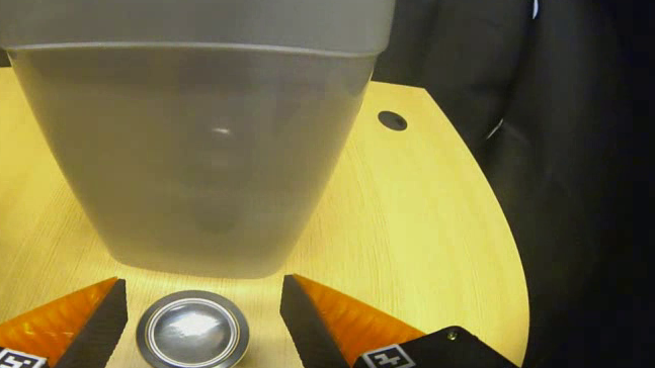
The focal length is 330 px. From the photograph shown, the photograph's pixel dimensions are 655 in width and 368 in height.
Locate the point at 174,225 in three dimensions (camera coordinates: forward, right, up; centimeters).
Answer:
(19.6, -9.9, -3.4)

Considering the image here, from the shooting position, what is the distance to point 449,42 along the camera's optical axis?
62.7 centimetres

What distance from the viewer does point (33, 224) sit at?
22.5 cm

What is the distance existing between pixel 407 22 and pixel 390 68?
0.12 metres

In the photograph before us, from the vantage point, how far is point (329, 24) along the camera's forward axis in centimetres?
10.5

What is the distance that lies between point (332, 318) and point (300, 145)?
9.1 centimetres

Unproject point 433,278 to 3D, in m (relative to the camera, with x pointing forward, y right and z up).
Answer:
(0.342, 0.128, -0.119)

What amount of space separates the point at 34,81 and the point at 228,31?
91 millimetres

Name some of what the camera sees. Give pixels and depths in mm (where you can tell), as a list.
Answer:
- garbage bin [191, 110]: 123 mm
- pop can [192, 334]

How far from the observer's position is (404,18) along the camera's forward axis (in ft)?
1.86

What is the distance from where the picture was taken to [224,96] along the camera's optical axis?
12.1 cm

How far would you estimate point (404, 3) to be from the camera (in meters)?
0.54

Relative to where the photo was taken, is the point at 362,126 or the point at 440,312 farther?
the point at 362,126

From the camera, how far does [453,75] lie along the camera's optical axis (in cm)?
69.3

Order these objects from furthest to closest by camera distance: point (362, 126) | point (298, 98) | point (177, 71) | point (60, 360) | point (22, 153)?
point (362, 126) → point (22, 153) → point (298, 98) → point (177, 71) → point (60, 360)

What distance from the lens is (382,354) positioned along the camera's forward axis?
8.6cm

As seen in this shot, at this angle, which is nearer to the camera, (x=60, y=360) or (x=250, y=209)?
(x=60, y=360)

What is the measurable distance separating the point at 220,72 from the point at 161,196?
99mm
